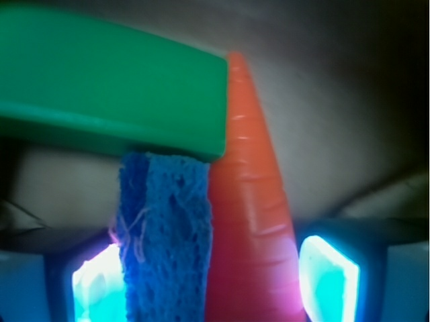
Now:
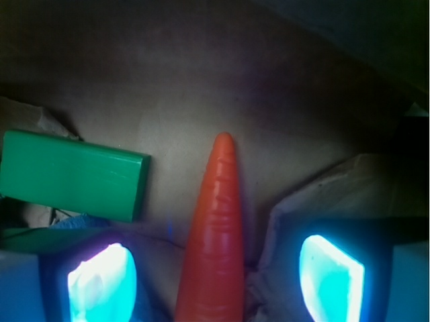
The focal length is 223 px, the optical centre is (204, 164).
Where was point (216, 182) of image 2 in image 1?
moved
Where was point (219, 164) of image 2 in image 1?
moved
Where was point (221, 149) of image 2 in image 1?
moved
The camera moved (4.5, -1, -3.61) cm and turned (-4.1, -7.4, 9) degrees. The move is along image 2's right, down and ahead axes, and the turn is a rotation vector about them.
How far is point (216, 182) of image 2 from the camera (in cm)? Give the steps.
Same point in image 1: it moved, so can't triangulate
Depth ≈ 8.9 cm
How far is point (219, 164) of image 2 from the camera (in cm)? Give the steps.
Same point in image 1: it moved, so can't triangulate
Depth ≈ 9.1 cm
